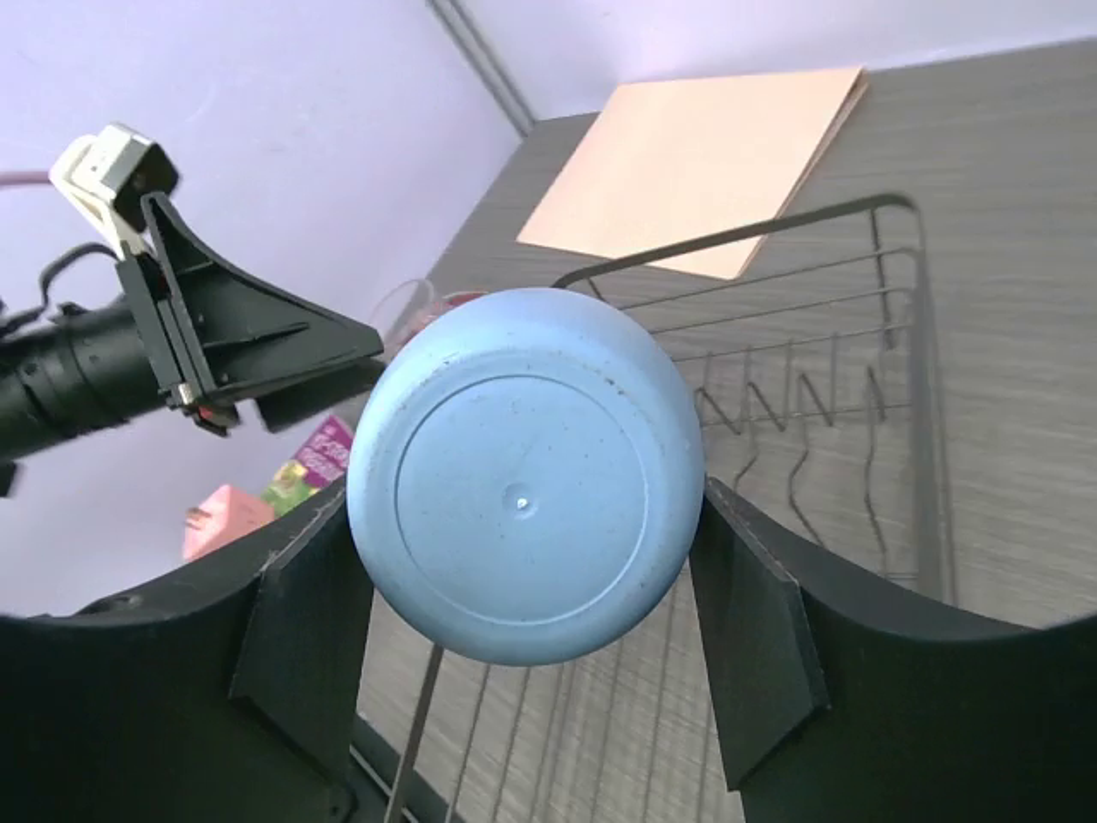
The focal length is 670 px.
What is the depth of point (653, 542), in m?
0.104
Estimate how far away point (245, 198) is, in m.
0.709
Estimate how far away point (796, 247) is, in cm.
54.0
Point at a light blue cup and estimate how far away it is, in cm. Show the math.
Position in the image: (527, 472)
Endpoints: (467, 655), (586, 298)
Size in pixels = √((586 - 467)² + (655 - 298)²) = 376 px
True size ≈ 6.1 cm
Depth = focal length · true size / size in pixels = 670 · 6.1 / 376 = 10.9 cm
